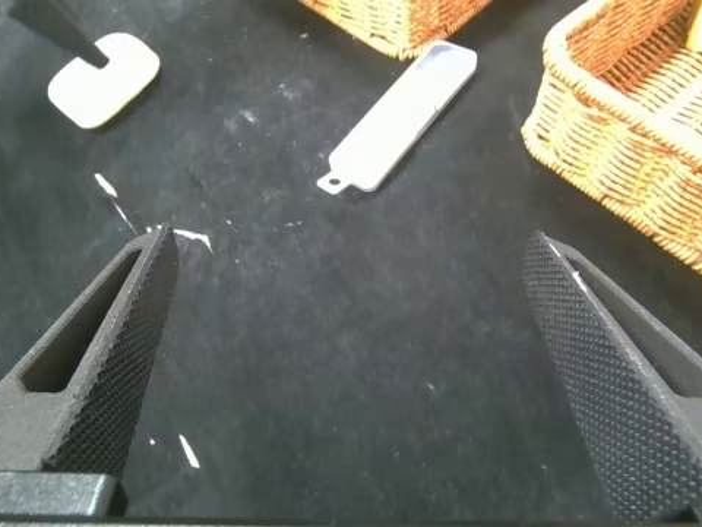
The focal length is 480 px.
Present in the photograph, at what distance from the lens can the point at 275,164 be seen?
0.329 m

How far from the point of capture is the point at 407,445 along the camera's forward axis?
0.238 meters

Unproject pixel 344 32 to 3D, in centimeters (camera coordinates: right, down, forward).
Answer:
(-0.6, -18.2, 37.6)

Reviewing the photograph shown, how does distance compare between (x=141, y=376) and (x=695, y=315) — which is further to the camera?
(x=695, y=315)

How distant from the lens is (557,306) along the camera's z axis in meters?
0.112

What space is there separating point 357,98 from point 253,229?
0.123 metres

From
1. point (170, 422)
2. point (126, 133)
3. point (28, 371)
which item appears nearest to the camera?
point (28, 371)

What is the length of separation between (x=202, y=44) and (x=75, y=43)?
11.5 cm

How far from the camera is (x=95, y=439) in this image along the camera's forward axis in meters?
0.078

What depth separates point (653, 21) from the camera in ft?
1.000

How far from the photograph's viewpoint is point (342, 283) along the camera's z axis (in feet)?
0.925

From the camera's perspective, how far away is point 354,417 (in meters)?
0.247

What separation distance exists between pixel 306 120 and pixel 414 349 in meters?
0.183

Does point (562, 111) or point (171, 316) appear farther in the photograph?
point (171, 316)

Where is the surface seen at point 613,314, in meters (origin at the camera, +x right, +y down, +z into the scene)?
(0.052, 0.010, 0.098)

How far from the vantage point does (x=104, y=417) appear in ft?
0.266

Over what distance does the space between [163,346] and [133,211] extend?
0.356 ft

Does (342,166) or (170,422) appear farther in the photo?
(342,166)

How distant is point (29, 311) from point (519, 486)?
314 millimetres

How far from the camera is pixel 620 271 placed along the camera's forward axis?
0.261 metres

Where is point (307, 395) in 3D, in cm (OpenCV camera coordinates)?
(-2.4, 7.2, 25.6)

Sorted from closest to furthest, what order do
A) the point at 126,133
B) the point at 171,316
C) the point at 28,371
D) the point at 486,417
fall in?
1. the point at 28,371
2. the point at 486,417
3. the point at 171,316
4. the point at 126,133

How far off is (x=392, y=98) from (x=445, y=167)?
0.214 ft
